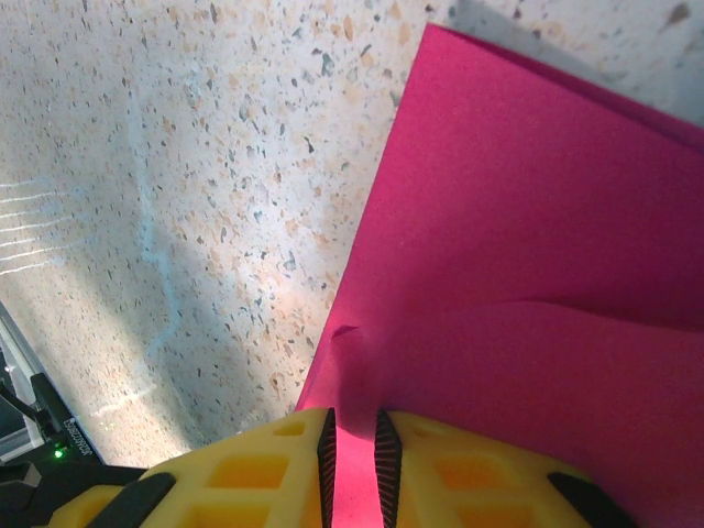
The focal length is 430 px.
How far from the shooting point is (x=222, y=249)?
11.8 centimetres

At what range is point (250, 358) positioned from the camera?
0.410ft

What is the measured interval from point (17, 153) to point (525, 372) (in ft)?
0.95

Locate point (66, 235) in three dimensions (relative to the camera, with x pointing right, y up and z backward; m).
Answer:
(-0.148, 0.017, -0.220)

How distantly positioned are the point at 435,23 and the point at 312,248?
0.159ft

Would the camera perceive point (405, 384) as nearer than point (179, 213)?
Yes

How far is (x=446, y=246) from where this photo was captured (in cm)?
6.8

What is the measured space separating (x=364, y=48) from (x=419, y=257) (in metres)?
0.04

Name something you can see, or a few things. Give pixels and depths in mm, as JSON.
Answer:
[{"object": "paper", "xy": [528, 275], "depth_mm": 61}]

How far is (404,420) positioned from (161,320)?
0.12m

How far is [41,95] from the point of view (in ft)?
0.61

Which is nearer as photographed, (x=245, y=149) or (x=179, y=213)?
(x=245, y=149)

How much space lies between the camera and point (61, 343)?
307 millimetres

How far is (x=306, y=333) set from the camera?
10.3cm

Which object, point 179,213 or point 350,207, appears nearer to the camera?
point 350,207

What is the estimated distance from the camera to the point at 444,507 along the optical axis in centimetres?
5.4

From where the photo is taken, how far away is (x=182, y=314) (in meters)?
0.15

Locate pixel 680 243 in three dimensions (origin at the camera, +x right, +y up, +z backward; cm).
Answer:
(3.7, 0.3, -4.8)
